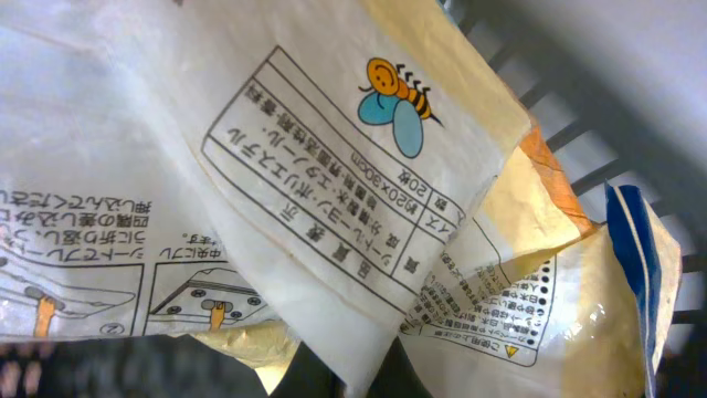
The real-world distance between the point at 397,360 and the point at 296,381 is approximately 19 mm.
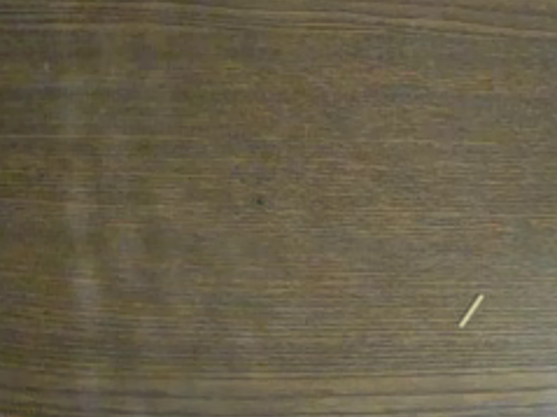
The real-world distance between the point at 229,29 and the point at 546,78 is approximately 134 mm.
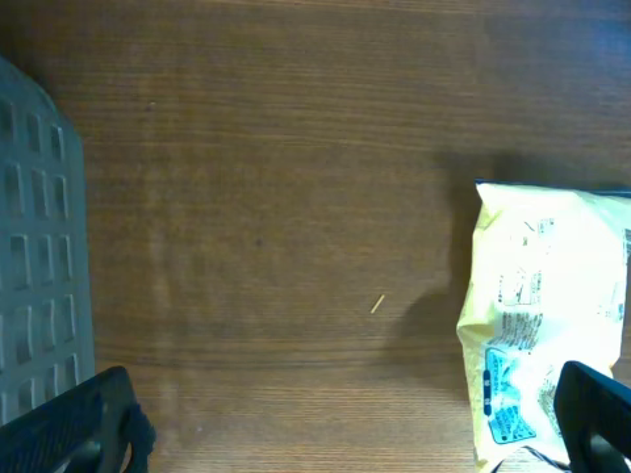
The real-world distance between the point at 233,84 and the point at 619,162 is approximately 299 mm.
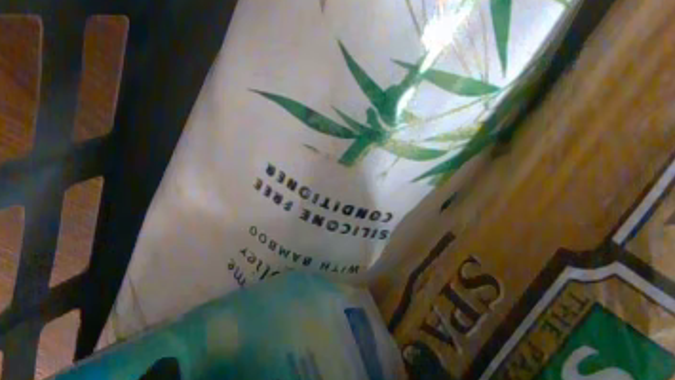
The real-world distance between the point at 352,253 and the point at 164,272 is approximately 37 mm.
